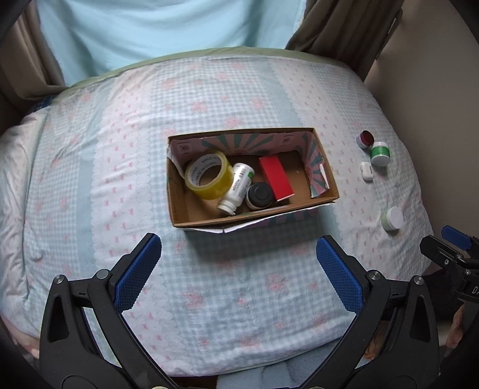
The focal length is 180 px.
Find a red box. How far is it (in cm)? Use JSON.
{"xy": [275, 177], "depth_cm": 39.0}
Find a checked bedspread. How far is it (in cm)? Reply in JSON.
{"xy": [89, 185], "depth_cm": 36.9}
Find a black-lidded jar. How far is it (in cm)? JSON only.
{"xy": [259, 196], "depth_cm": 36.6}
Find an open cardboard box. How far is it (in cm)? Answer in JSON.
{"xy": [203, 221], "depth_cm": 28.7}
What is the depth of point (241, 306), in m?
0.32
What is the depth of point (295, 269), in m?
0.36
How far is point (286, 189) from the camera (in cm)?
38.3
